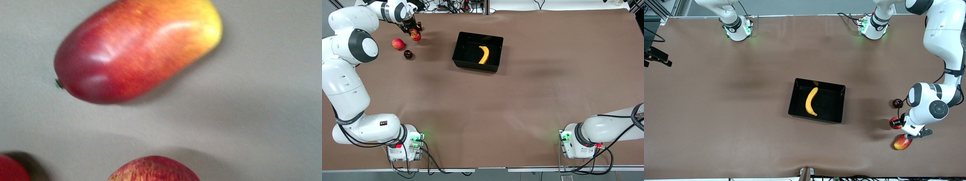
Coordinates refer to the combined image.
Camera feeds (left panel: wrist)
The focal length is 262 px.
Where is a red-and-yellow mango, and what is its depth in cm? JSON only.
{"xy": [136, 40], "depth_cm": 16.3}
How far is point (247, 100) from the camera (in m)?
0.216
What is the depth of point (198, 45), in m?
0.176
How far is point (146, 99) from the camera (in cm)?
22.2
